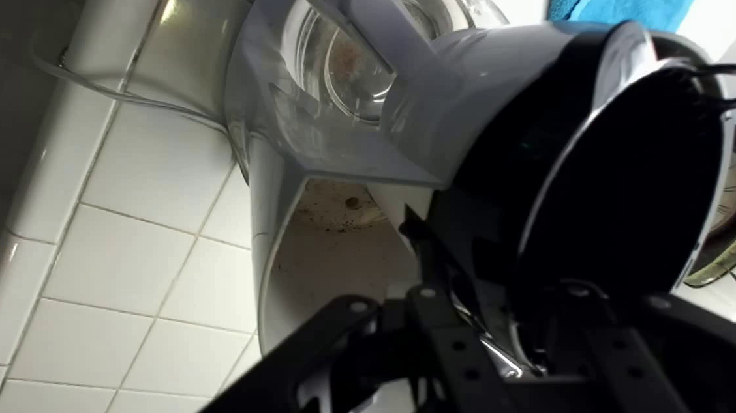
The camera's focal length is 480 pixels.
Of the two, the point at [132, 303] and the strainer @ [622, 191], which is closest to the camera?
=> It's the strainer @ [622, 191].
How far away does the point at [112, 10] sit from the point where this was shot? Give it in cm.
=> The depth is 36.6 centimetres.
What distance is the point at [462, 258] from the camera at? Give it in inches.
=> Roughly 6.3 inches.
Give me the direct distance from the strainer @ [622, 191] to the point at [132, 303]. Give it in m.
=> 0.477 metres
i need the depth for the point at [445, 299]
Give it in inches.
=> About 4.9 inches.
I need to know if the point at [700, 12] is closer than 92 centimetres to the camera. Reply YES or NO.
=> YES
